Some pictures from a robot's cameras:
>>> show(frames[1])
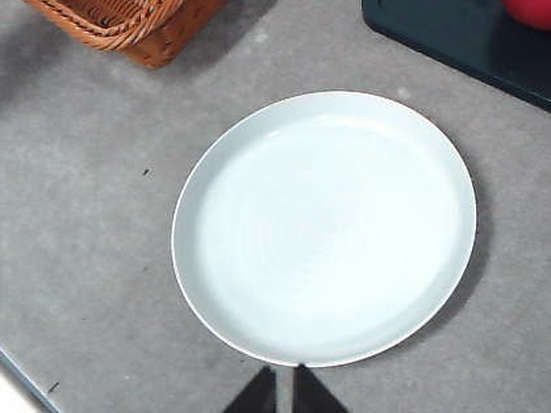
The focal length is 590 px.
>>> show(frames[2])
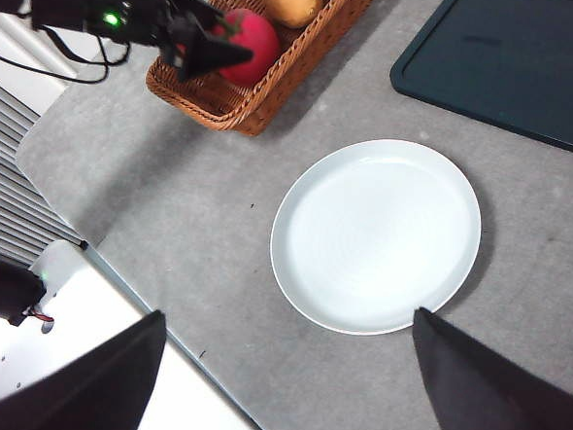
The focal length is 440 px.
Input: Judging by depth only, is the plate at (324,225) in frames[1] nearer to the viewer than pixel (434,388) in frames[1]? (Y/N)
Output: N
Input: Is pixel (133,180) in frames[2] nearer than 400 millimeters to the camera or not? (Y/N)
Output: N
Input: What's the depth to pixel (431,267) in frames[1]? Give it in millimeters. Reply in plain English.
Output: The distance from the camera to pixel (431,267) in frames[1] comes out to 340 millimeters.
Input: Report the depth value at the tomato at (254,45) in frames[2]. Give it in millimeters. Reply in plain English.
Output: The depth at the tomato at (254,45) in frames[2] is 484 millimeters.
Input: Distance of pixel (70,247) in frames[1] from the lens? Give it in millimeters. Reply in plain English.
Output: Looking through the camera, pixel (70,247) in frames[1] is about 417 millimeters away.
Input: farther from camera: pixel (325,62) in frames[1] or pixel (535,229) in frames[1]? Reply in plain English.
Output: Between pixel (325,62) in frames[1] and pixel (535,229) in frames[1], the one lying at greater depth is pixel (325,62) in frames[1].
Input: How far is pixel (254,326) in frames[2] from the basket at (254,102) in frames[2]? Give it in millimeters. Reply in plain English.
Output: Taking depth into account, pixel (254,326) in frames[2] and the basket at (254,102) in frames[2] are 225 millimeters apart.
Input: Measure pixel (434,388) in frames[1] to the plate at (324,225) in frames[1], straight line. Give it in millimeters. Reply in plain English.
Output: A string stretched from pixel (434,388) in frames[1] to the plate at (324,225) in frames[1] would measure 118 millimeters.
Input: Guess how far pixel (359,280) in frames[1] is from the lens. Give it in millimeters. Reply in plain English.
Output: Pixel (359,280) in frames[1] lies at roughly 349 millimeters from the camera.
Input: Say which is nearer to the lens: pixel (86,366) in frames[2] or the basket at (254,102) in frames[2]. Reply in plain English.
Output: Comparing how far pixel (86,366) in frames[2] and the basket at (254,102) in frames[2] are from the camera, the nearer is pixel (86,366) in frames[2].
